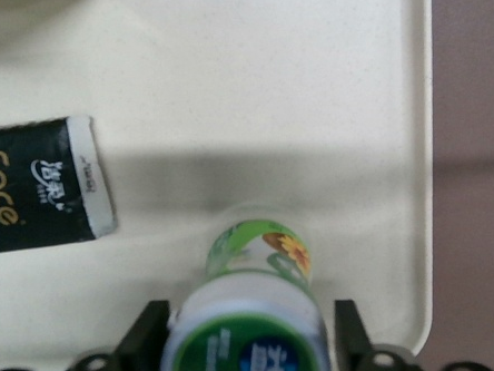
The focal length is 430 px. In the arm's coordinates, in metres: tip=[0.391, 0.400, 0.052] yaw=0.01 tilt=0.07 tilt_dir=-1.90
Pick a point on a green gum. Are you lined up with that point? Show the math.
Green gum: at (252, 347)
Going straight down, the gripper lands at: (255, 315)
Error right in the picture ≈ 0.001 m
Error up in the picture ≈ 0.004 m
Picture right, in the arm's axes = (cos(yaw), sin(yaw)) = (cos(0.01), sin(0.01)) = (1.000, 0.010)
Picture up, in the arm's axes = (-sin(yaw), cos(yaw)) = (-0.010, 1.000)
Move = error right · picture right + error up · picture up = 0.001 · (1.000, 0.010) + 0.004 · (-0.010, 1.000) = (0.001, 0.004) m
New position = tip + move = (0.391, 0.400) + (0.001, 0.004) = (0.392, 0.404) m
Distance to move = √(0.001² + 0.004²) = 0.004 m
Lined up (within 0.02 m)? 0.004 < 0.02, so yes
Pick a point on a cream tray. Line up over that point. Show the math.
Cream tray: at (288, 46)
Going straight down, the gripper lands at: (255, 315)
Error right in the picture ≈ 0.013 m
Error up in the picture ≈ 0.098 m
Picture right, in the arm's axes = (cos(yaw), sin(yaw)) = (cos(0.01), sin(0.01)) = (1.000, 0.010)
Picture up, in the arm's axes = (-sin(yaw), cos(yaw)) = (-0.010, 1.000)
Move = error right · picture right + error up · picture up = 0.013 · (1.000, 0.010) + 0.098 · (-0.010, 1.000) = (0.012, 0.098) m
New position = tip + move = (0.391, 0.400) + (0.012, 0.098) = (0.403, 0.498) m
Distance to move = √(0.012² + 0.098²) = 0.099 m
Lined up before the move (within 0.02 m)? 0.099 ≥ 0.02, so no
